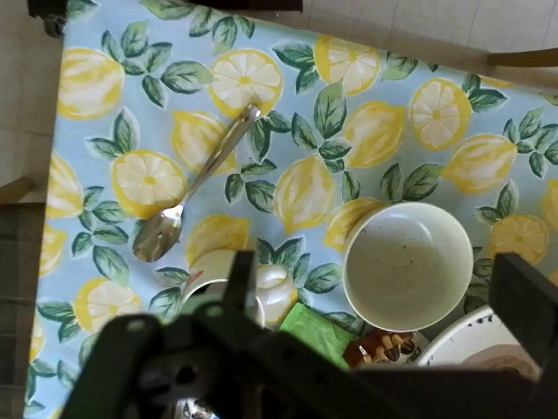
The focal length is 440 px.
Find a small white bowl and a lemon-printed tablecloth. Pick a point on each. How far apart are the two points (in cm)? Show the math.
Small white bowl: pixel (407, 264), depth ≈ 53.0 cm
Lemon-printed tablecloth: pixel (460, 204), depth ≈ 53.2 cm
Gap across the image ≈ 9.7 cm
Depth gap = 53.2 - 53.0 = 0.2 cm
Total distance = √(gap across the image² + depth gap²) = √(9.7² + 0.2²) = 9.7 cm
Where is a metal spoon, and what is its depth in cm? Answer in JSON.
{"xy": [208, 168], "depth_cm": 47.1}
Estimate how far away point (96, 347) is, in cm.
10.0
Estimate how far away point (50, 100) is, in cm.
111.3
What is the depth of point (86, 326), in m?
0.501
